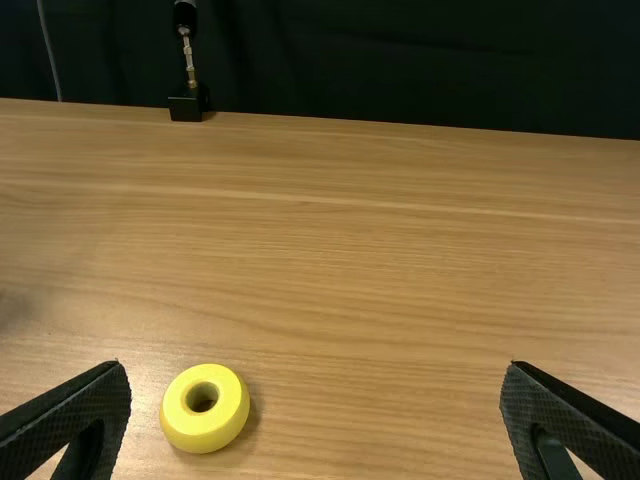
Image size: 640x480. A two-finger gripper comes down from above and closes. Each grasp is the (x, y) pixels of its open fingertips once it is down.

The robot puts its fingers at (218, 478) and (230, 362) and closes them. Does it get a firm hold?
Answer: Yes

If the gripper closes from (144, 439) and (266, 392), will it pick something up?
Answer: Yes

